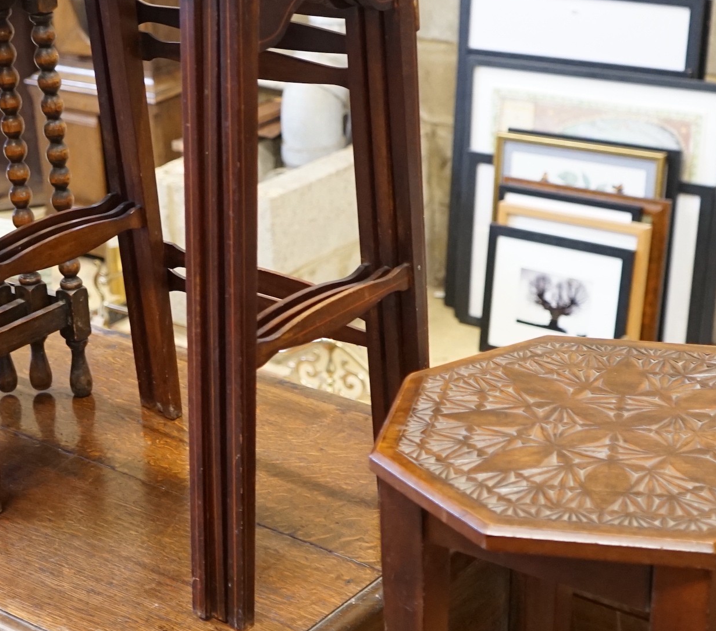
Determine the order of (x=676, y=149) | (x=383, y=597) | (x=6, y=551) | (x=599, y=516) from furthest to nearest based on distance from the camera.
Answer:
(x=676, y=149), (x=6, y=551), (x=383, y=597), (x=599, y=516)

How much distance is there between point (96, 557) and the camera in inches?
54.5

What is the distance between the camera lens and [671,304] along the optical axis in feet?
10.7

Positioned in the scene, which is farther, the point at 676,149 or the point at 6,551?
the point at 676,149

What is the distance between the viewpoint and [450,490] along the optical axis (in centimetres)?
101

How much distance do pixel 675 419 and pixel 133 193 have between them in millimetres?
697

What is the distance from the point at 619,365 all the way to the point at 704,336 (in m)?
2.12

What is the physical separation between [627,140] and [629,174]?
0.09m

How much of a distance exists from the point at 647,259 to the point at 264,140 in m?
1.13

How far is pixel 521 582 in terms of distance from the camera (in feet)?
5.30

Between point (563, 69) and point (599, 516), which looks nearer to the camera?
point (599, 516)

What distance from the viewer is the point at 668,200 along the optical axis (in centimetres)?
318

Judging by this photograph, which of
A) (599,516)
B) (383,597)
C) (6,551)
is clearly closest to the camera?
(599,516)

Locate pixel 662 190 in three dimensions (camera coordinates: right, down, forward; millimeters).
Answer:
(682, -279, 3189)

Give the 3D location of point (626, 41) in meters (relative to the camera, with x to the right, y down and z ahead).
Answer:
(0.60, -0.62, 3.23)

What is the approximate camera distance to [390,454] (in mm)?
1063

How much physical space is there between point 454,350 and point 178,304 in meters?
0.69

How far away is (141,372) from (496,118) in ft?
6.48

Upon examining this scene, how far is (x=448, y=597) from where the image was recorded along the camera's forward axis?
1.17m

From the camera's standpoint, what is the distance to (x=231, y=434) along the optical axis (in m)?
1.21

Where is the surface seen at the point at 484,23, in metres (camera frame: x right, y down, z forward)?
(0.30, -0.71, 3.44)

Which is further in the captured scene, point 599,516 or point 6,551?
point 6,551

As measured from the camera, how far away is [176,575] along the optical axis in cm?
136
